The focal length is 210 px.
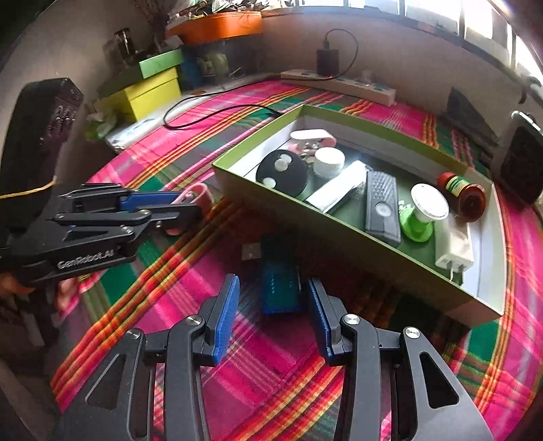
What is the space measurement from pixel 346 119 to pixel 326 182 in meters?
0.088

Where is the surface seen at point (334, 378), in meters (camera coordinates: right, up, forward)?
(0.036, -0.084, 0.091)

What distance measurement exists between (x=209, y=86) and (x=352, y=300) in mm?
589

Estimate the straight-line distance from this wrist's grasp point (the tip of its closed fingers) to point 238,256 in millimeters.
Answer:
32

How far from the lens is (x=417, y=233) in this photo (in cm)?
13.1

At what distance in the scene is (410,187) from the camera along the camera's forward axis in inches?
6.47

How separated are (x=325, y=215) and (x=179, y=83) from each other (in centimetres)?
60.2

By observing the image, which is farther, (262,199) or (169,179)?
(169,179)

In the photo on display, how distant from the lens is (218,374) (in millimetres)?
97

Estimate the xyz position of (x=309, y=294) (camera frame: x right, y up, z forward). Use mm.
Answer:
(21, -37, 109)

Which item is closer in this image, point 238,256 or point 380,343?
point 380,343

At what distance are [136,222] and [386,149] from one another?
0.233 m

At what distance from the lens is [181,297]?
5.03 inches

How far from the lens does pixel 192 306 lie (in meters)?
0.123

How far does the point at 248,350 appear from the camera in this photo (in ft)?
0.345

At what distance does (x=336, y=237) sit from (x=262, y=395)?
0.335 ft

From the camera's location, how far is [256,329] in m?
0.113

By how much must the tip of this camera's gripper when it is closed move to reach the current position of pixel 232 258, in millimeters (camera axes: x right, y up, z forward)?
(-28, 15, 14)

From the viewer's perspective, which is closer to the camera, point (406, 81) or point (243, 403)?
point (243, 403)

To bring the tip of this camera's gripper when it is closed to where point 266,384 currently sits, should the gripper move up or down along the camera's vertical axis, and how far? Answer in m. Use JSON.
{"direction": "down", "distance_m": 0.050}

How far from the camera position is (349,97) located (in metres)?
0.321

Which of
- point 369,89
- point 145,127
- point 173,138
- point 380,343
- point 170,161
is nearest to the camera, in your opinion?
point 380,343

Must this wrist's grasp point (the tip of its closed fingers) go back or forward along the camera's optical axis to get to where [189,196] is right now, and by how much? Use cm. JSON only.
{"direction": "forward", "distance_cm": 3.4}

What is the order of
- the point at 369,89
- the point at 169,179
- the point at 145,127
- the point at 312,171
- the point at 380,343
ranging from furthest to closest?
the point at 145,127 → the point at 369,89 → the point at 169,179 → the point at 312,171 → the point at 380,343

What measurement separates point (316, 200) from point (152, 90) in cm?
47.7

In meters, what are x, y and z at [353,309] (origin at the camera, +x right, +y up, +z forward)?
(0.051, -0.050, 0.113)

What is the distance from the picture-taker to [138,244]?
0.102 metres
